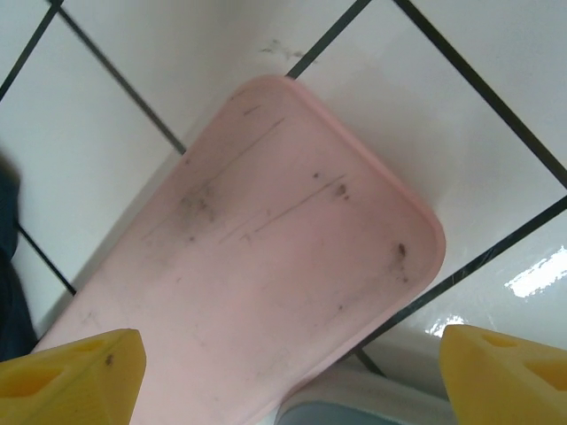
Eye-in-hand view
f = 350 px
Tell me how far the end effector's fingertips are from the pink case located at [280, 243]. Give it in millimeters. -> The gap is 35 mm.
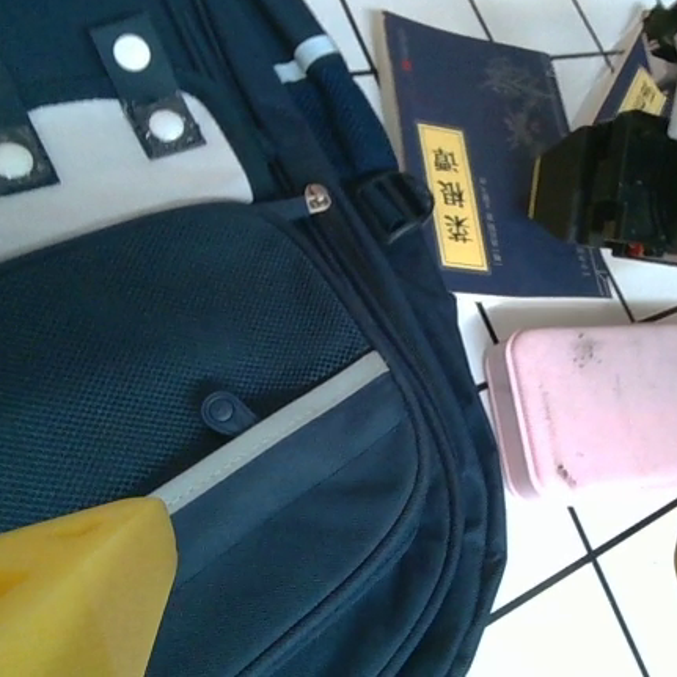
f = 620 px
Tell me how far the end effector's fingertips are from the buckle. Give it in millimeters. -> The gap is 214 mm.
